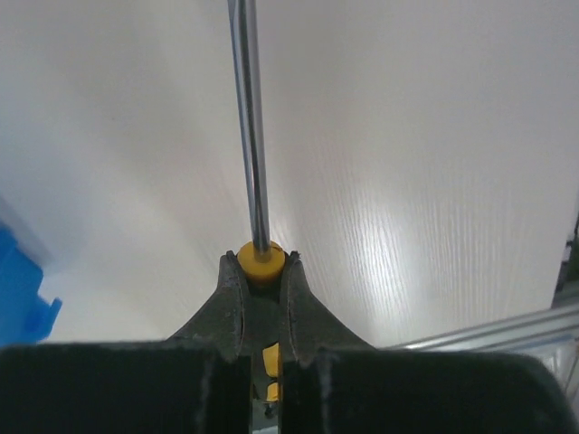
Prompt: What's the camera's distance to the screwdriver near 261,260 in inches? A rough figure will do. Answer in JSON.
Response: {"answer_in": 5}

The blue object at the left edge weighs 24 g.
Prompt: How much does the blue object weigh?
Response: The blue object weighs 24 g.

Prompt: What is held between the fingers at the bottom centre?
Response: It is a screwdriver.

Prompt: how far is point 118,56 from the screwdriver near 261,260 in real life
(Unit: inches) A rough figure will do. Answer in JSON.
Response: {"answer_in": 7}

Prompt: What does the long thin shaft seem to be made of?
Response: The shaft seems to be made of metal.

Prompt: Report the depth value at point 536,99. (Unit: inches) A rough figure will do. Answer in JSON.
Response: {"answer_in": 11}

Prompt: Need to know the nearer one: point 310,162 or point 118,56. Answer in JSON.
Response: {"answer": "point 118,56"}

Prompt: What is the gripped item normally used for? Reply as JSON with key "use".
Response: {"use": "turning screws"}

